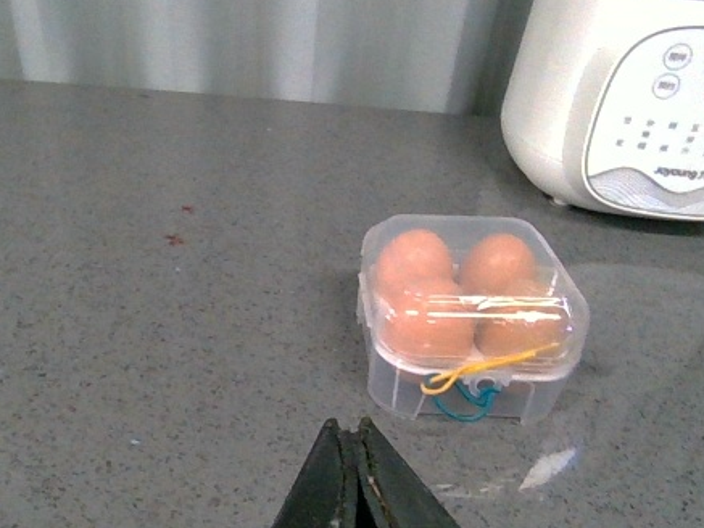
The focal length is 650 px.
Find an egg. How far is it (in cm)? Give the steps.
Position in the image: (427, 329)
Edge pixels: (382, 320), (474, 320)
Size in pixels = 474 − 382 = 92 px
Physical size ≈ 4.1 cm
Depth = focal length × physical size ÷ size in pixels = 650 × 4.1 ÷ 92 = 29.0 cm
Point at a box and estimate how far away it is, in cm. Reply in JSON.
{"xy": [472, 313], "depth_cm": 29.0}
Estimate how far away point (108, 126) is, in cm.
62.3
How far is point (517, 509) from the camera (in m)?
0.271
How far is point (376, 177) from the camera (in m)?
0.556
